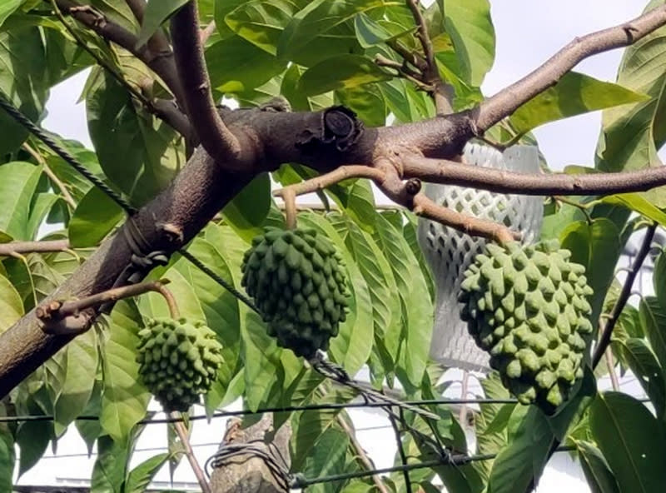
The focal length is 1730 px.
Operator: please estimate depth for the cut branch stub at pixel <334, 131>
Robot: About 107.7 cm.
Operator: what depth is the glossy green leaf at pixel <410, 300> at
Robot: About 165.3 cm.
Operator: Check which of the small twig at pixel <623, 297> and the green bumpy fruit at pixel <529, 318> is farther from the camera.
Robot: The small twig.
Operator: Estimate how far from the lens the fruit stem at pixel <290, 206> is.
Robot: About 111.4 cm.
Operator: how far away is the small twig at pixel <623, 297> from the fruit stem at pixel <290, 206>
Robot: About 51.1 cm.
Operator: How much distance lies between pixel <256, 281> and the cut branch stub at pixel <334, 131>, point to point?
Robot: About 16.0 cm.
